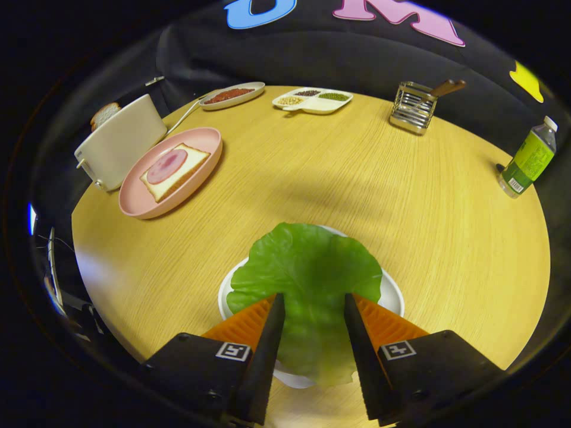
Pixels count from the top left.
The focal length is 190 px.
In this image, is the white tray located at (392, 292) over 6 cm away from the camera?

yes

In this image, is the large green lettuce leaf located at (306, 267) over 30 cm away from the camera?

no

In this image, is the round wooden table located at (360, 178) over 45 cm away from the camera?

no

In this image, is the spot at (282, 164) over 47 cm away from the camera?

no

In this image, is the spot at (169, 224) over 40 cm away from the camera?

no

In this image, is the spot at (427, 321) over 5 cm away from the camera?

yes

